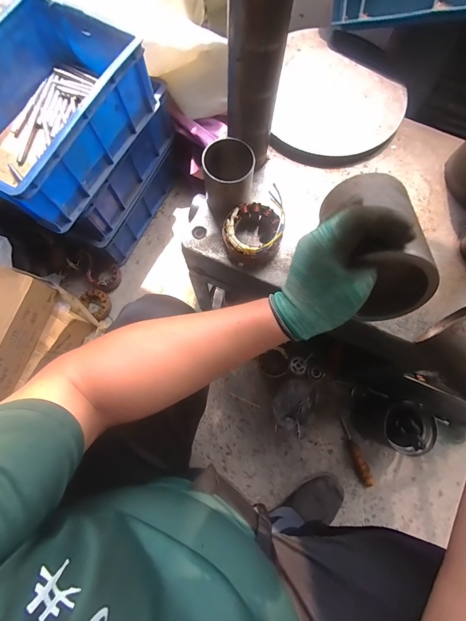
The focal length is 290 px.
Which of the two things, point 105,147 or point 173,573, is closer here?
point 173,573

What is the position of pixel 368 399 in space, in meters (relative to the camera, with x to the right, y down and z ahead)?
(0.371, 0.244, 0.808)

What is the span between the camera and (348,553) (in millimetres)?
423

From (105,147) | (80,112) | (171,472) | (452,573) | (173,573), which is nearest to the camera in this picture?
(173,573)

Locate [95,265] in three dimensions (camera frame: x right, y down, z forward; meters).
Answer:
(-0.403, -0.132, 0.857)

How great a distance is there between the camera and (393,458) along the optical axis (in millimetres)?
799

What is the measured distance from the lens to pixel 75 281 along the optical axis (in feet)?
2.851

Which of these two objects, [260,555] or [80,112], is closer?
[260,555]

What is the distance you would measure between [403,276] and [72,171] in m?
0.608

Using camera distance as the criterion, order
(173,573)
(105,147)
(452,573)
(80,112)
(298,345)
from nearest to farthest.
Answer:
1. (173,573)
2. (452,573)
3. (80,112)
4. (105,147)
5. (298,345)

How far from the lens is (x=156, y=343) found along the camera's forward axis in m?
0.309

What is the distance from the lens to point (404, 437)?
27.44 inches

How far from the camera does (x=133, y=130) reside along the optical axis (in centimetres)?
66.6

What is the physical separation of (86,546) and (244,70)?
1.584 feet

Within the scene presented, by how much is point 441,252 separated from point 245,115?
359 mm

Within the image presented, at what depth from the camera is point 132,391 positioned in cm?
29.7

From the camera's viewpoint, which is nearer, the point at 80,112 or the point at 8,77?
the point at 80,112

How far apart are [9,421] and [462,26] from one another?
2.829 ft

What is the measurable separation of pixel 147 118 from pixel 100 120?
0.146 meters

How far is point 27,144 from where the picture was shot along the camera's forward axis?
660mm

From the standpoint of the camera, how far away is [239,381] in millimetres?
835

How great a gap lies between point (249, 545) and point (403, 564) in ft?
0.695

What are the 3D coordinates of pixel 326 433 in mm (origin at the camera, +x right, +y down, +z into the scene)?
(260, 341, 815)
